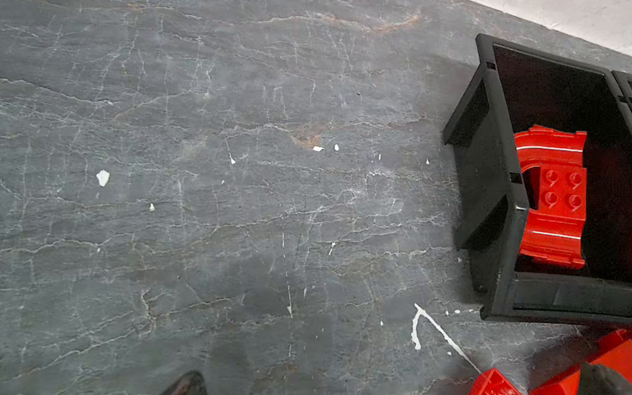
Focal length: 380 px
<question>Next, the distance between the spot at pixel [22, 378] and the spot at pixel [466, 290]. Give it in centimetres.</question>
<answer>~22.8 cm</answer>
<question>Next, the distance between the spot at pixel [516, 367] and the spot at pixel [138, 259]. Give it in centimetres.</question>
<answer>~22.6 cm</answer>
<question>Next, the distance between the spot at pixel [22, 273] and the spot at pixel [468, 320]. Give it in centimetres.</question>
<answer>~24.1 cm</answer>
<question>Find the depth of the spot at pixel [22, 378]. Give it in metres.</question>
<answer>~0.205 m</answer>
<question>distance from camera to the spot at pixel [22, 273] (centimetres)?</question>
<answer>~22.8 cm</answer>
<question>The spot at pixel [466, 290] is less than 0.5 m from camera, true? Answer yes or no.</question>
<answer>yes</answer>
